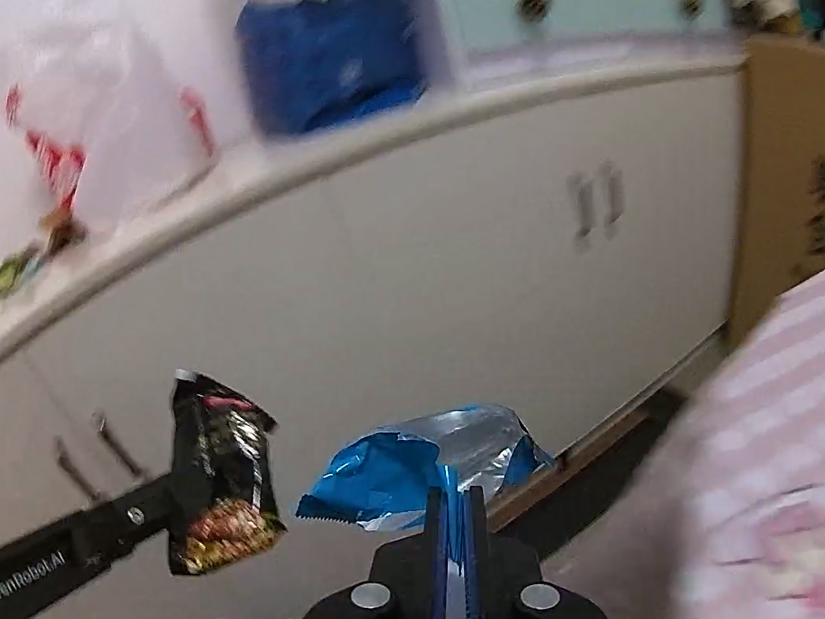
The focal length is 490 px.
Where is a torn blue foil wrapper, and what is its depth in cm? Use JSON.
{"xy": [375, 485], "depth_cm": 14.0}
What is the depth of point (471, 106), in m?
0.525
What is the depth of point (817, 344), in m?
0.208
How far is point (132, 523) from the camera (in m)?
0.131
